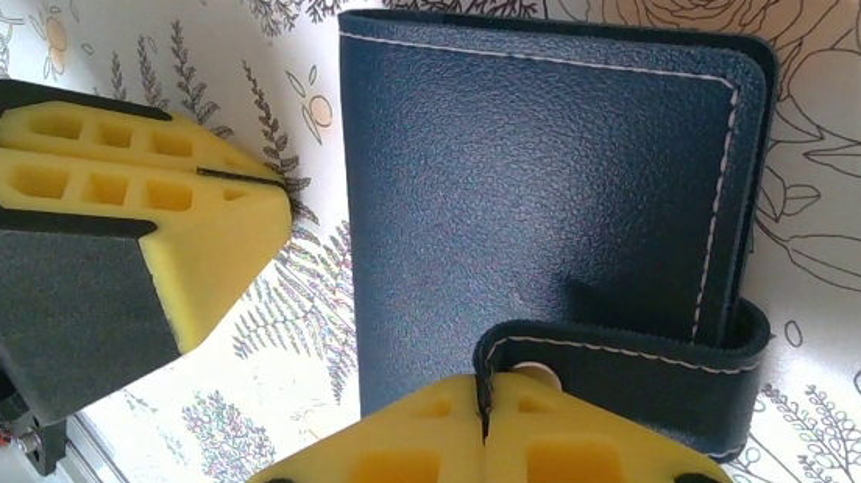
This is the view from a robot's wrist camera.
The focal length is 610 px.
Give the vertical distance between the gripper's pointing direction and the wallet near <552, 175> in the hand-mounted camera view.
=> 3.2cm up
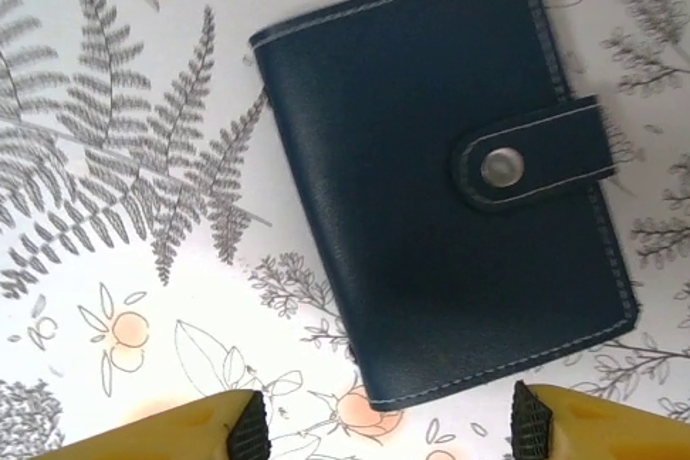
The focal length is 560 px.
Give the vertical distance between the gripper's pointing direction and the metal snap stud near <501, 166> in the hand-mounted camera view.
=> 2.0cm up
